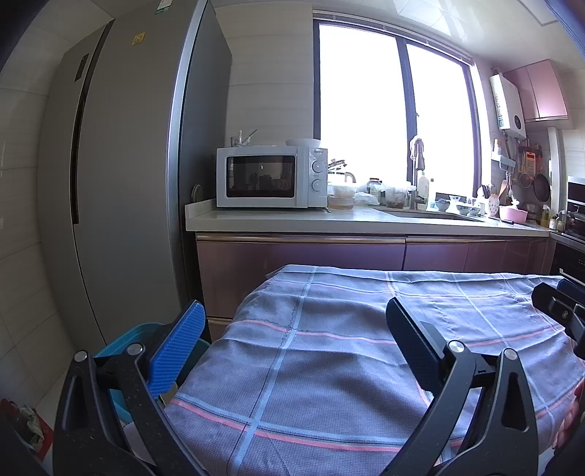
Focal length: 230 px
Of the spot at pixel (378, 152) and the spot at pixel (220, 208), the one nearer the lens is the spot at pixel (220, 208).
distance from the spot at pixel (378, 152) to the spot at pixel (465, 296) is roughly 118.5 centimetres
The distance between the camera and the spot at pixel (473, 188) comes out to 140.5 centimetres.
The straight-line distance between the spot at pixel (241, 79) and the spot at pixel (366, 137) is 85.7 centimetres.
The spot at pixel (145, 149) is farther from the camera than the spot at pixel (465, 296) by 17.5 centimetres.
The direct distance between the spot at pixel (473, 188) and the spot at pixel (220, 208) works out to 188.3 centimetres.
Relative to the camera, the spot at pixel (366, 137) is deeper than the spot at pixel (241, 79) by 23.0 centimetres.
